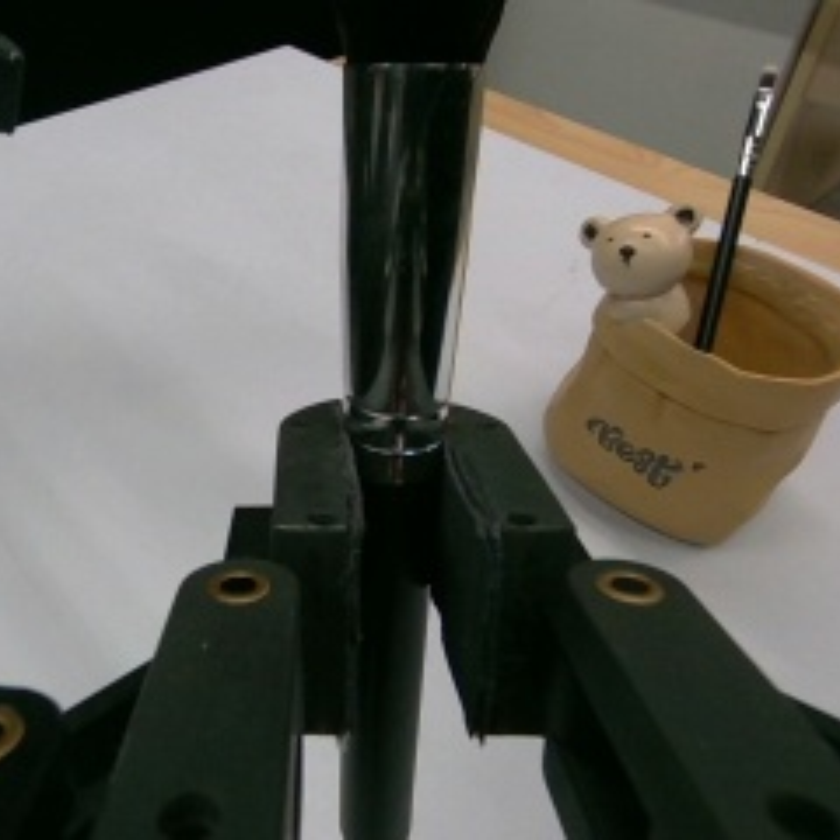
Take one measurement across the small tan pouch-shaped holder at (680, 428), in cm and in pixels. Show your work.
Real span ≈ 9.6 cm
Opposite edges: (621, 506), (782, 264)
Span in pixels = √((782 − 621)² + (506 − 264)²) = 291 px
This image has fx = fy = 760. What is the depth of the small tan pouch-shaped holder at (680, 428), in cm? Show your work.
Distance from the camera = focal length × real span / span in pixels = 760 × 9.6 / 291 = 25.1 cm
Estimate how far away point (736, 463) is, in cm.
23.1
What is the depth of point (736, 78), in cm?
130.6
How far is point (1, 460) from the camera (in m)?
0.29
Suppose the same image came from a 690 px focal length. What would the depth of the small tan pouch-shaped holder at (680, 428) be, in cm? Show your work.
Distance from the camera = focal length × real span / span in pixels = 690 × 9.6 / 291 = 22.8 cm
